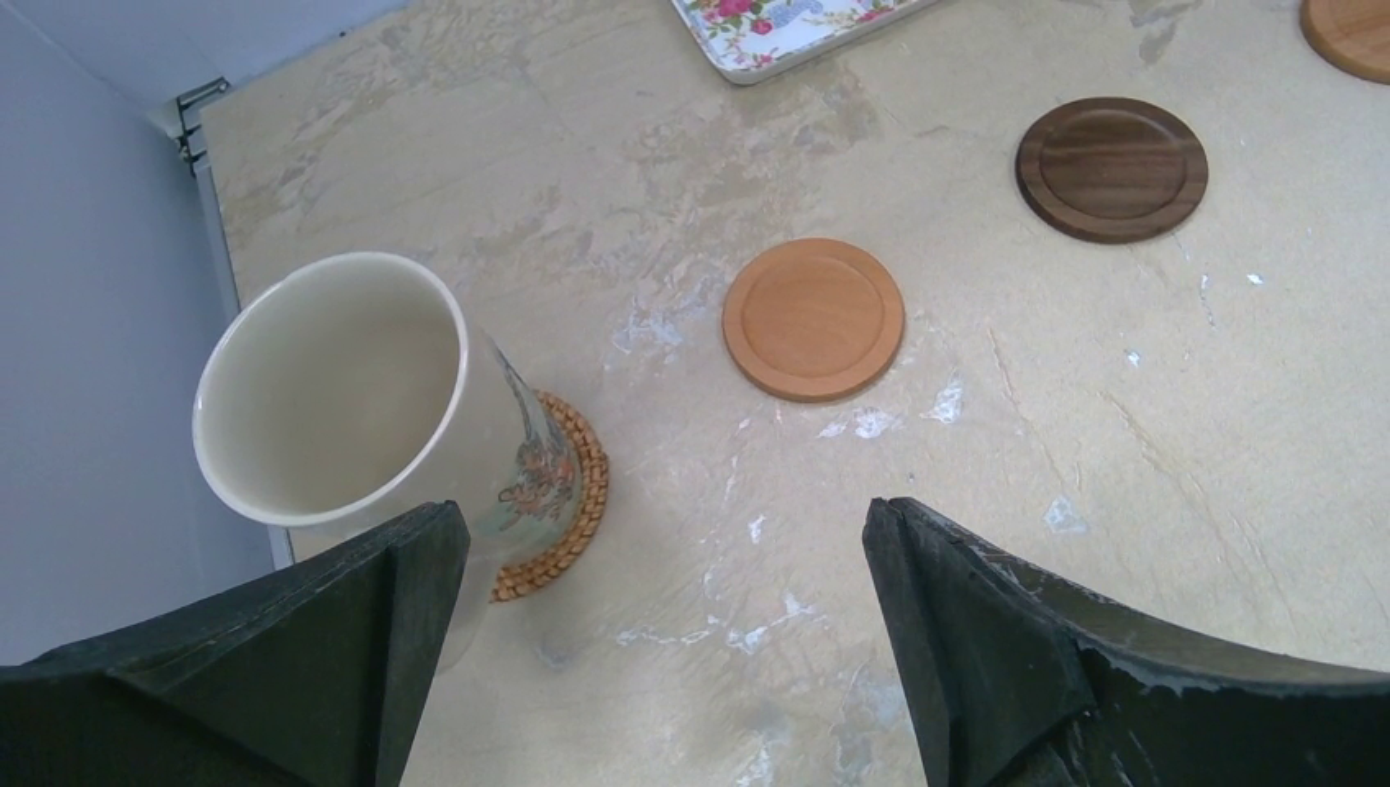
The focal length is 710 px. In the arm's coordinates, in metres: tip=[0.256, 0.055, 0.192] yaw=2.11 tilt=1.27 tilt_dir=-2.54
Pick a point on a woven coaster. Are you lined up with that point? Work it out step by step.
Woven coaster: at (523, 577)
Going straight down, the gripper lands at: (766, 627)
Offset right in the picture ≈ -0.112 m
Offset up in the picture ≈ 0.024 m
Picture right, in the arm's axes = (cos(yaw), sin(yaw)) = (cos(2.11), sin(2.11)) = (-0.513, 0.858)
Picture up, in the arm's axes = (-sin(yaw), cos(yaw)) = (-0.858, -0.513)
Move = offset right × picture right + offset up × picture up = -0.112 × (-0.513, 0.858) + 0.024 × (-0.858, -0.513) = (0.037, -0.108) m
New position = tip + move = (0.256, 0.055) + (0.037, -0.108) = (0.293, -0.053) m
Length of the move = √(0.037² + (-0.108)²) = 0.114 m
Lined up (within 0.02 m)? 0.114 ≥ 0.02, so no
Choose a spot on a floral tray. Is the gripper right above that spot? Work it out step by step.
Floral tray: at (759, 36)
Going straight down, the gripper lands at: (766, 627)
Offset right in the picture ≈ 0.010 m
Offset up in the picture ≈ 0.348 m
Picture right, in the arm's axes = (cos(yaw), sin(yaw)) = (cos(2.11), sin(2.11)) = (-0.513, 0.858)
Picture up, in the arm's axes = (-sin(yaw), cos(yaw)) = (-0.858, -0.513)
Move = offset right × picture right + offset up × picture up = 0.010 × (-0.513, 0.858) + 0.348 × (-0.858, -0.513) = (-0.304, -0.170) m
New position = tip + move = (0.256, 0.055) + (-0.304, -0.170) = (-0.048, -0.115) m
Length of the move = √((-0.304)² + (-0.170)²) = 0.348 m
Lined up (within 0.02 m)? 0.348 ≥ 0.02, so no
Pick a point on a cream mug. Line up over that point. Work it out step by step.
Cream mug: at (369, 413)
Going straight down, the gripper lands at: (766, 627)
Offset right in the picture ≈ -0.151 m
Offset up in the picture ≈ 0.076 m
Picture right, in the arm's axes = (cos(yaw), sin(yaw)) = (cos(2.11), sin(2.11)) = (-0.513, 0.858)
Picture up, in the arm's axes = (-sin(yaw), cos(yaw)) = (-0.858, -0.513)
Move = offset right × picture right + offset up × picture up = -0.151 × (-0.513, 0.858) + 0.076 × (-0.858, -0.513) = (0.012, -0.169) m
New position = tip + move = (0.256, 0.055) + (0.012, -0.169) = (0.268, -0.114) m
Length of the move = √(0.012² + (-0.169)²) = 0.169 m
Lined up before moving (within 0.02 m)? 0.169 ≥ 0.02, so no
